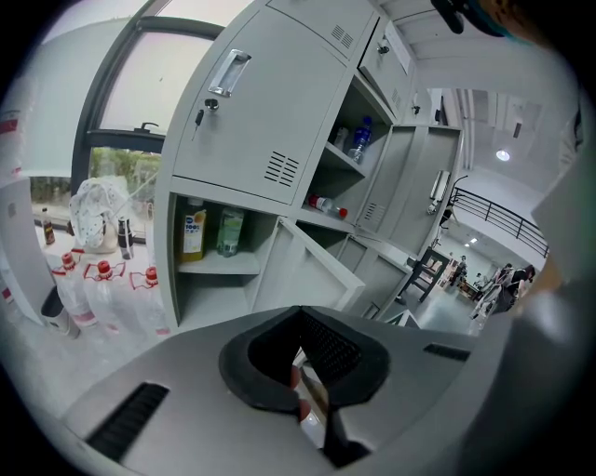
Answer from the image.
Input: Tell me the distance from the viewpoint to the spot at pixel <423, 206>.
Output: 12.5 in
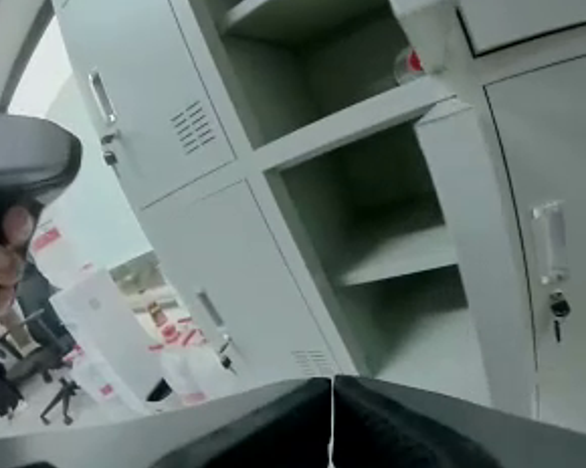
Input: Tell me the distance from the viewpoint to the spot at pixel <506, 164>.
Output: 11.0 in
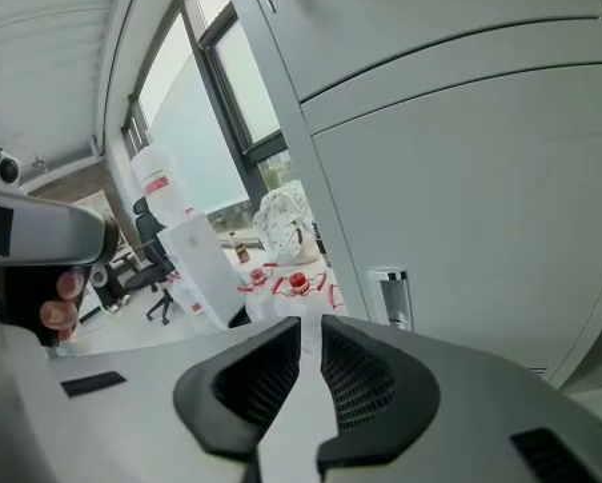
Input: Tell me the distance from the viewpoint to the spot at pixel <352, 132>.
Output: 5.7 in
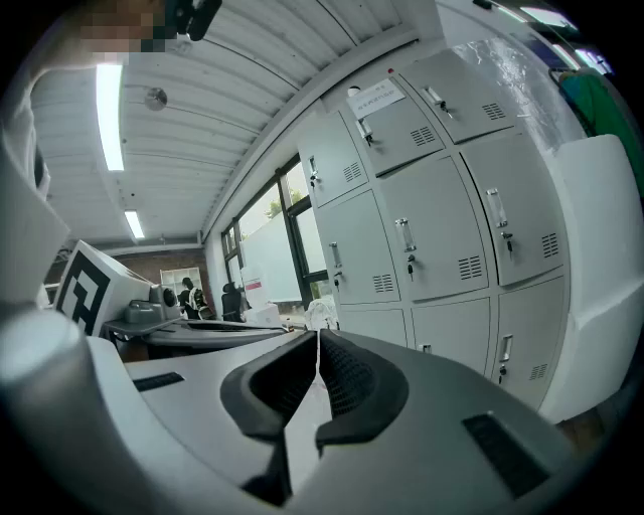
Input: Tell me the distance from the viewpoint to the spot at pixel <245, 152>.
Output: 69.6 in
